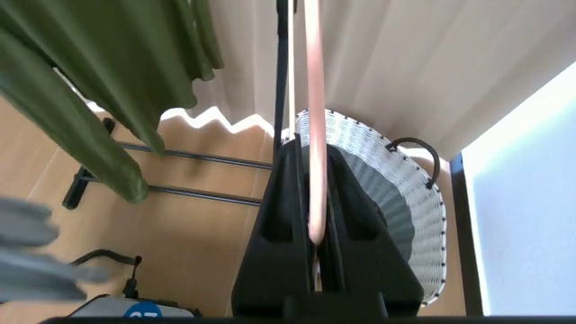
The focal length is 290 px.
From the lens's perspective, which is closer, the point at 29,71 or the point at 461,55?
the point at 29,71

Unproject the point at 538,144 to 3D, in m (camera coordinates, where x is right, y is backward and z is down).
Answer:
(0.728, -0.833, -0.048)

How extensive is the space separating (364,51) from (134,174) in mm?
739

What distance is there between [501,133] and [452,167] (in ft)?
0.873

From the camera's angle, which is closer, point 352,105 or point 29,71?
point 29,71

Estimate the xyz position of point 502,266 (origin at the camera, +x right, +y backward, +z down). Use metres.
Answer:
(0.669, -0.892, 0.325)

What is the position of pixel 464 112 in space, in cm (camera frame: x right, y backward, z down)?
(64.2, -104.2, -17.3)

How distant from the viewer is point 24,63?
0.488 meters

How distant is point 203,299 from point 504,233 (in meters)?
0.974

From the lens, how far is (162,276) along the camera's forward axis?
3.175 feet

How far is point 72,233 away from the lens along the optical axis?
101.2 centimetres

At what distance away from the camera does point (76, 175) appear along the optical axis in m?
1.077

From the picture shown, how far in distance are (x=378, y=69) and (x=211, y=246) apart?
2.655 ft

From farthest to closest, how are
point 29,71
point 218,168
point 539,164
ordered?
point 218,168 > point 539,164 > point 29,71

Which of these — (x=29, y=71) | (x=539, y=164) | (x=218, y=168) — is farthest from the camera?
(x=218, y=168)

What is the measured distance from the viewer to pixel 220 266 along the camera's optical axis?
0.988 meters

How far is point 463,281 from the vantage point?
3.262 feet

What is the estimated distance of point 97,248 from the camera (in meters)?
0.998

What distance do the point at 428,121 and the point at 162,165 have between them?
3.385ft

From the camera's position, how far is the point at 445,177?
3.948 feet

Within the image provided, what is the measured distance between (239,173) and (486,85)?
0.886 metres

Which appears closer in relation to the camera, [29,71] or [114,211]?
[29,71]

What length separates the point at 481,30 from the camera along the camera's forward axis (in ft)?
2.544
